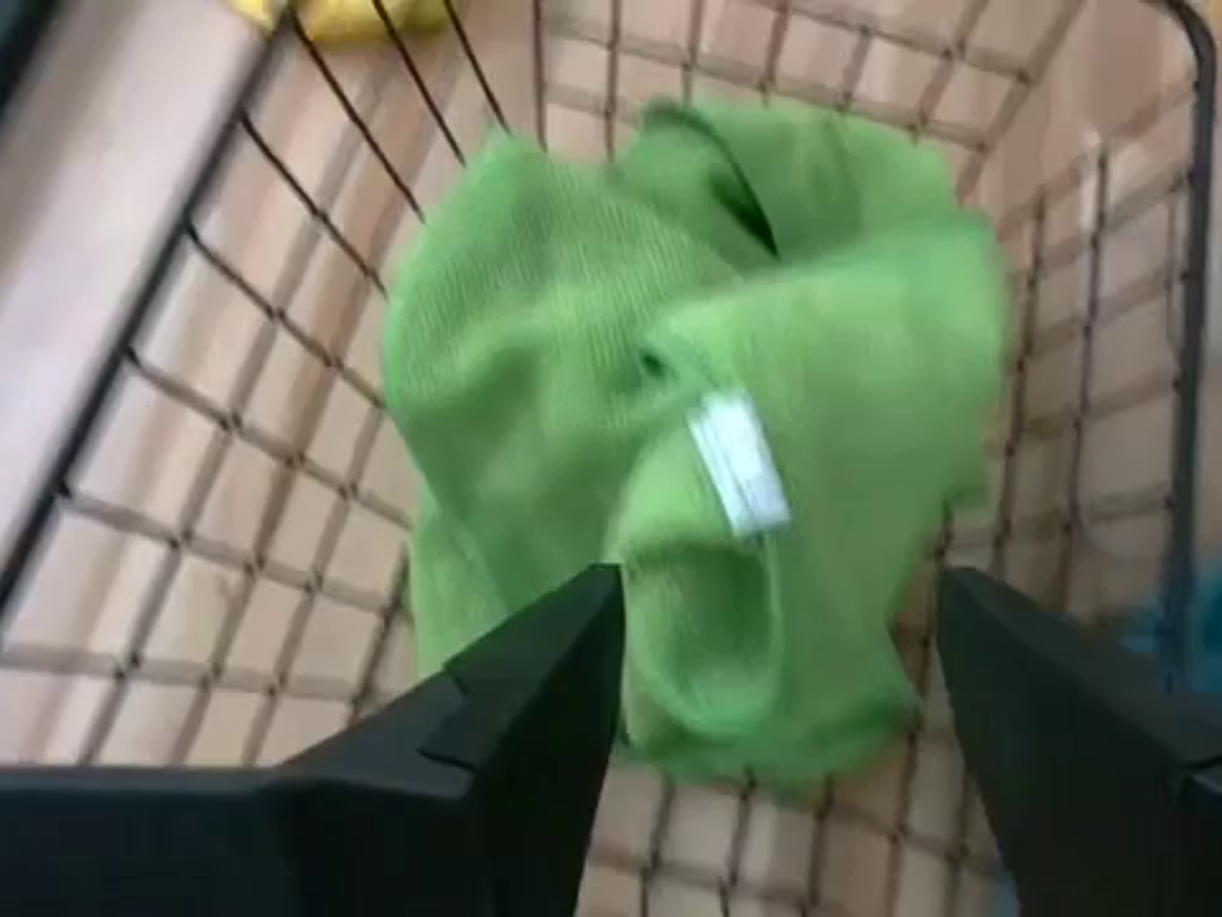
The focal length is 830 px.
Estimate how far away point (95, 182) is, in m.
0.290
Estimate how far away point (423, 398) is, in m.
0.205
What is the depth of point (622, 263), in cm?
20.2
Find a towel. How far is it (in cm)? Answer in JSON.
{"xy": [688, 357], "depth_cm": 17.7}
